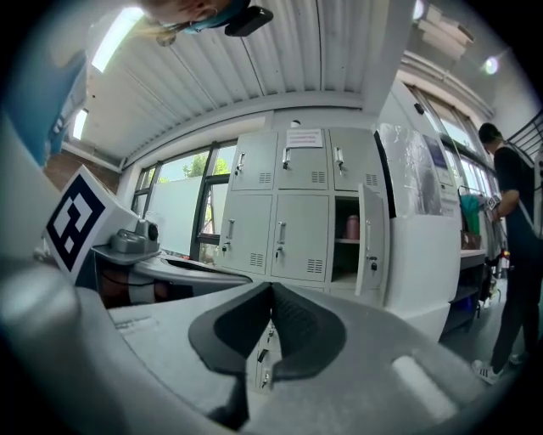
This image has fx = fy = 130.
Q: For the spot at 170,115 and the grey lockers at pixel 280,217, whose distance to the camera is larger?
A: the spot at 170,115
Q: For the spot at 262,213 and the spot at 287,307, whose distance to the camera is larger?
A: the spot at 262,213
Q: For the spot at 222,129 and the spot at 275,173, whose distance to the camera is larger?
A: the spot at 222,129
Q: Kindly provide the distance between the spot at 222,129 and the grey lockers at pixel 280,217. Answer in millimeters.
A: 1827 millimetres
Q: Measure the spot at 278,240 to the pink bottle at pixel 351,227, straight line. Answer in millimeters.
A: 408 millimetres
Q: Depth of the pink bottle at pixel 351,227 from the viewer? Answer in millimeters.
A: 637 millimetres
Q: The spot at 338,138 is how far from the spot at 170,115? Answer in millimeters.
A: 2664 millimetres
